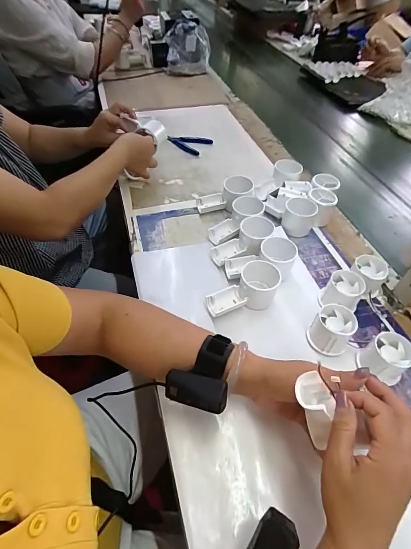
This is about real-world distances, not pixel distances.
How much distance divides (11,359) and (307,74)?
1412 millimetres

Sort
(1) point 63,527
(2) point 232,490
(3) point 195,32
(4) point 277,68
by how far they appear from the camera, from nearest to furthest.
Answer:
(1) point 63,527
(2) point 232,490
(3) point 195,32
(4) point 277,68

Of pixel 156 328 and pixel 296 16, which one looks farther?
pixel 296 16

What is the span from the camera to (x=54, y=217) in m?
0.49

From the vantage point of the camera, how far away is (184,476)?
0.35 metres

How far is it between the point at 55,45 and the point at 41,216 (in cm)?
79.5

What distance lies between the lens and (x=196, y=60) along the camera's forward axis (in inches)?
44.09

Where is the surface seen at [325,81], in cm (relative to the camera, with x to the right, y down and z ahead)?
(44.4, -71.1, 116.5)

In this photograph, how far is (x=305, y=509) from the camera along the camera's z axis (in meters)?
0.33

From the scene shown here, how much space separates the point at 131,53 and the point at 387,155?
0.96 metres

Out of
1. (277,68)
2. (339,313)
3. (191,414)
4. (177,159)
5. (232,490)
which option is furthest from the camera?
(277,68)

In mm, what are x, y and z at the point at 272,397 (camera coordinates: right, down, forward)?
(75, 137, 352)

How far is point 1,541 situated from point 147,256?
0.42m

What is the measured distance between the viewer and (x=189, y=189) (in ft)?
2.28

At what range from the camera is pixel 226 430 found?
0.38 m

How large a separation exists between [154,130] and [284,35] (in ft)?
4.39

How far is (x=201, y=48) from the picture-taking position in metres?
1.12

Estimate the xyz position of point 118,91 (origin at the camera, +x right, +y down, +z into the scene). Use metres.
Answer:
(-0.310, -0.651, 1.121)

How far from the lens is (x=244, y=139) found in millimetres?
854

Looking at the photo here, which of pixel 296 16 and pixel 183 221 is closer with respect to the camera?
pixel 183 221

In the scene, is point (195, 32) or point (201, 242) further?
point (195, 32)

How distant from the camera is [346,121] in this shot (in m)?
1.12

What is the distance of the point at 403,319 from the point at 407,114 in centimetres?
85.3
